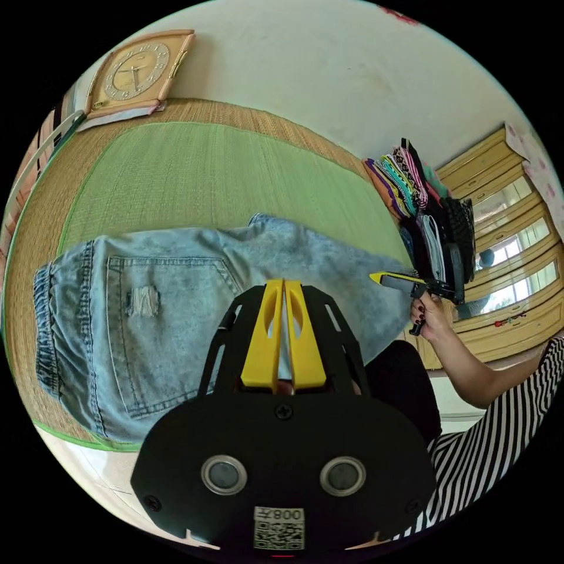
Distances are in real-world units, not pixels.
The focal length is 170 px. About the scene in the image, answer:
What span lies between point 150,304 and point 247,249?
16.8 cm

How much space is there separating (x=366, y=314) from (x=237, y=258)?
321 millimetres

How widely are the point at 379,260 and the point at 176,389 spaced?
0.604 metres

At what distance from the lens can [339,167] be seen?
0.623m

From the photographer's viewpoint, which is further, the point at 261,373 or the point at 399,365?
the point at 399,365

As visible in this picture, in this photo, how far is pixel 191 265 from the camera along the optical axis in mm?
210

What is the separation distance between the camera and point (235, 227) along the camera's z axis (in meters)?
0.295

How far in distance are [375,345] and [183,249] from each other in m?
0.436

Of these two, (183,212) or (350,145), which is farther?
(350,145)

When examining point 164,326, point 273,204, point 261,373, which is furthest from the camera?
point 273,204

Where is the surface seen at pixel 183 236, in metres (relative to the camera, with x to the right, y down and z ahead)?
(-0.145, -0.072, 0.203)

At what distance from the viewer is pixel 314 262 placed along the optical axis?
0.352m

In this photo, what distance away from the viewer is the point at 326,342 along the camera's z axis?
0.077 metres

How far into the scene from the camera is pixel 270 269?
28.9 centimetres

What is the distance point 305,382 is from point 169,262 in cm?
22.7

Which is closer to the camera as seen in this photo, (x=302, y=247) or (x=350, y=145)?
(x=302, y=247)

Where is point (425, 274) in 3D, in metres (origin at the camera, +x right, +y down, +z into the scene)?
(0.724, -0.065, 0.677)

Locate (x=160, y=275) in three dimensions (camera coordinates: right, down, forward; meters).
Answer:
(-0.169, -0.016, 0.185)

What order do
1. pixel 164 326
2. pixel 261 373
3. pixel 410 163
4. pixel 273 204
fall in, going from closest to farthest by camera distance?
1. pixel 261 373
2. pixel 164 326
3. pixel 273 204
4. pixel 410 163

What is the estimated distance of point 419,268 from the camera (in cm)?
69.4

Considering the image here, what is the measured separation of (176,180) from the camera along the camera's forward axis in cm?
25.4

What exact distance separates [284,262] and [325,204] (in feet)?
0.926

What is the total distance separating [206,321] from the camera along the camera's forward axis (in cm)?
21.0
